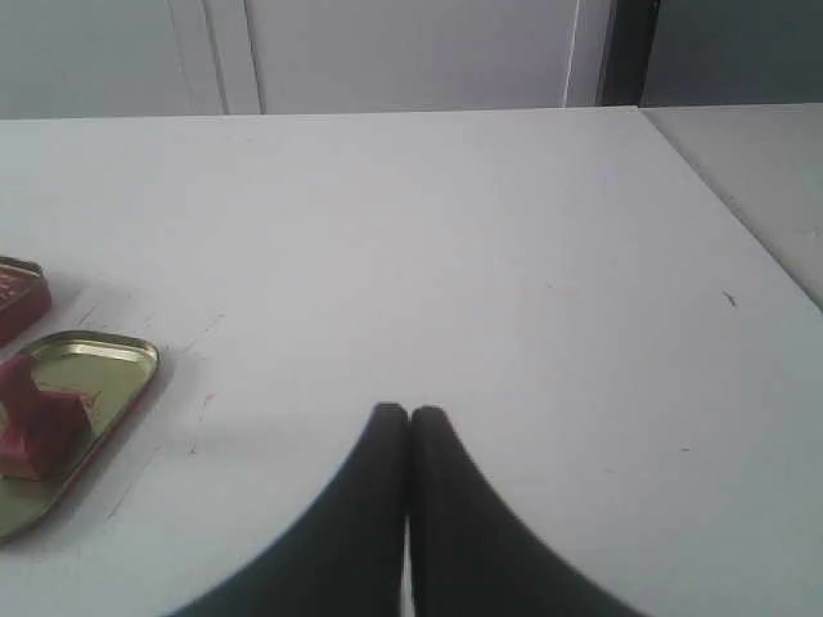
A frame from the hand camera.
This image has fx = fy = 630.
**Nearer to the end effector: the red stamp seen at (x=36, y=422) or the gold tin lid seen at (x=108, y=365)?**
The red stamp

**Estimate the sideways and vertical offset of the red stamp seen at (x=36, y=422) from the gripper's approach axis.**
Left by 18.2 cm, then down by 10.4 cm

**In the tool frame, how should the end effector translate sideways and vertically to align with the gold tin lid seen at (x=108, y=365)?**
Left by 17.5 cm, then down by 10.7 cm

